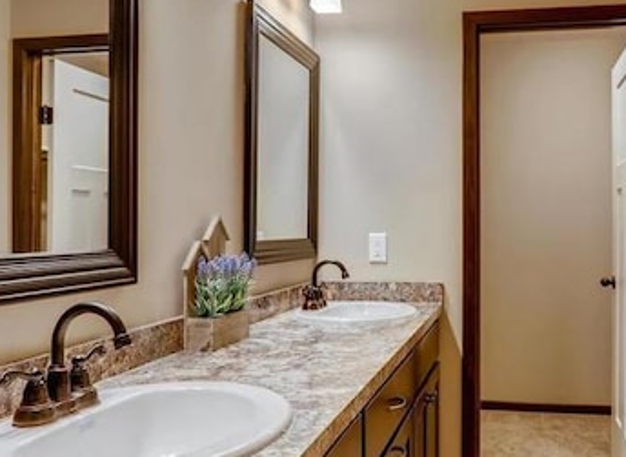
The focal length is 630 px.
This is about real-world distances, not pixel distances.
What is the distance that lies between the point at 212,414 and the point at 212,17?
116cm

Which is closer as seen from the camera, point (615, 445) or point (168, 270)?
point (168, 270)

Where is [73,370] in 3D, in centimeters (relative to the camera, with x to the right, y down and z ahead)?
(-40, 24, 113)

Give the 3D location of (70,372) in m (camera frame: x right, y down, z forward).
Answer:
(-0.40, 0.24, 1.13)

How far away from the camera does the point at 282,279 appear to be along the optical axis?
238 centimetres

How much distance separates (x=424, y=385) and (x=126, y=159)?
1.28 metres

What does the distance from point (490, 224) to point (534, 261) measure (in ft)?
1.15

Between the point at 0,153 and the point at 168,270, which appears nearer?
the point at 0,153

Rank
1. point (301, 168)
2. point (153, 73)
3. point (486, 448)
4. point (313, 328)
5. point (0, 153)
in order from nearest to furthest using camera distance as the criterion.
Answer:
point (0, 153), point (153, 73), point (313, 328), point (301, 168), point (486, 448)

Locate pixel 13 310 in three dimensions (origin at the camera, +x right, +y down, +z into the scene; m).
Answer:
(-0.51, 0.14, 1.18)

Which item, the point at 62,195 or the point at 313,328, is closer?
the point at 62,195

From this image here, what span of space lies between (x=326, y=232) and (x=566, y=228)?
5.88 feet

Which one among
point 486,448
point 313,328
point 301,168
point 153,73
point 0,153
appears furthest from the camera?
point 486,448

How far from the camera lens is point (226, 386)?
1199 mm

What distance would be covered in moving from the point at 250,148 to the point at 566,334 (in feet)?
8.45

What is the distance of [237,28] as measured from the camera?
2016mm

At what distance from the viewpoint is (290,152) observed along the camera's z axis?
241 cm

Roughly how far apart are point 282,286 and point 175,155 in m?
0.84

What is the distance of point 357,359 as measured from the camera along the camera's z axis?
57.4 inches

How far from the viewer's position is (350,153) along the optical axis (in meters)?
2.68

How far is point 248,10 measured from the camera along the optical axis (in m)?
2.06

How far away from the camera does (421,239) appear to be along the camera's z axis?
2.58 metres

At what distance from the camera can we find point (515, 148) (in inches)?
149
